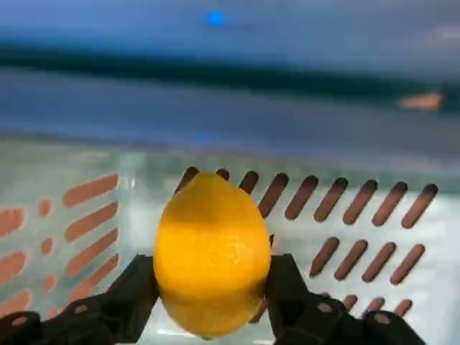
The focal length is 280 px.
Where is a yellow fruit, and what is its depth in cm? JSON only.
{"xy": [211, 258], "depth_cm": 11.0}
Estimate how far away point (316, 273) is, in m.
0.218
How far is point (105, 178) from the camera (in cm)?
17.3
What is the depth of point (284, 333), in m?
0.081
